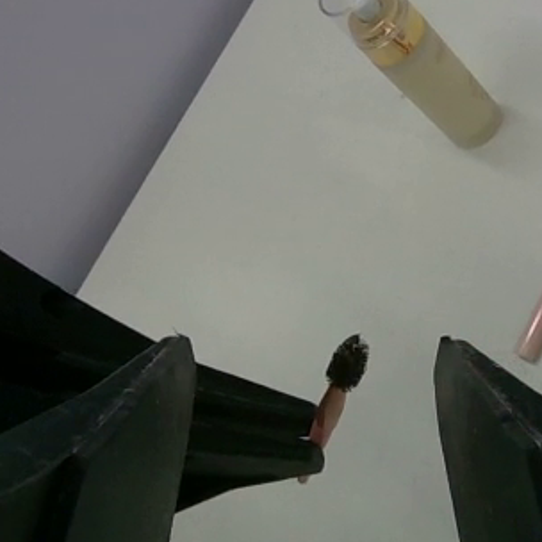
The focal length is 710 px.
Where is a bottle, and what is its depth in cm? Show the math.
Location: (371, 11)
Opposite edges: (387, 78), (435, 32)
Size in the image = √((435 − 387)² + (78 − 32)²) = 66 px
Physical size ≈ 4.0 cm
Distance = focal length × physical size ÷ size in the image = 710 × 4.0 ÷ 66 = 43.0 cm
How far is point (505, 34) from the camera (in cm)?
53.7
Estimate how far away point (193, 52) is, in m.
0.819
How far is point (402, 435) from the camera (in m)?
0.463
